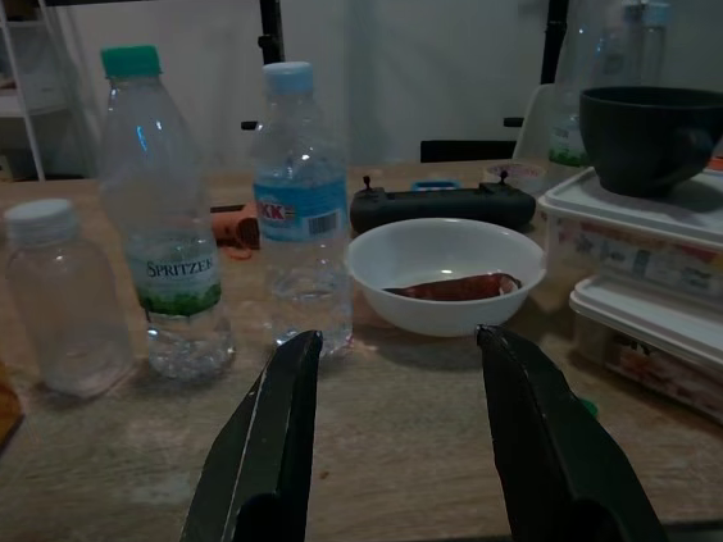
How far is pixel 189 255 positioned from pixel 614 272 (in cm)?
28.5

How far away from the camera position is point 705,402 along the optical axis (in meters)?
0.305

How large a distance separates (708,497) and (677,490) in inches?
0.51

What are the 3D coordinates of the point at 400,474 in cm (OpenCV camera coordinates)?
(2.1, 10.8, 28.1)

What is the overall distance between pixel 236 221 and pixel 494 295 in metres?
0.278

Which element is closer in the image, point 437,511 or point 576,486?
point 576,486

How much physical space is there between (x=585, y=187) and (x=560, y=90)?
203 millimetres

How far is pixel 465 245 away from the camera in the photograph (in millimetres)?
466

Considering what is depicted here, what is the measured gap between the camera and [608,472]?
0.072 meters

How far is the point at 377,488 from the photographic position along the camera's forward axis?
0.274m

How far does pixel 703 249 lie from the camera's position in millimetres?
312

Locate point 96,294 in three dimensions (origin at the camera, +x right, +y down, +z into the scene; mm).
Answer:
(-170, 15, 335)

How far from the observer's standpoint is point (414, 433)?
307 millimetres

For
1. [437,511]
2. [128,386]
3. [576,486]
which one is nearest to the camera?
[576,486]

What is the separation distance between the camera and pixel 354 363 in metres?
0.370

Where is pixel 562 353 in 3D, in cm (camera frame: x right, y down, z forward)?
(14.2, 5.8, 37.5)

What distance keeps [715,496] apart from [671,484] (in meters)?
0.018

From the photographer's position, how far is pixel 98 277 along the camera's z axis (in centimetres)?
33.5

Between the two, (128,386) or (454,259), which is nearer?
(128,386)

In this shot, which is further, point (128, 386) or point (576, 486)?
point (128, 386)

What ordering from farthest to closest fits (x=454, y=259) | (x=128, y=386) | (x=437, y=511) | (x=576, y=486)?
1. (x=454, y=259)
2. (x=128, y=386)
3. (x=437, y=511)
4. (x=576, y=486)

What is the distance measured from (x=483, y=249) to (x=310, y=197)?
0.644 feet

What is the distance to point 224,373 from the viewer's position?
366mm
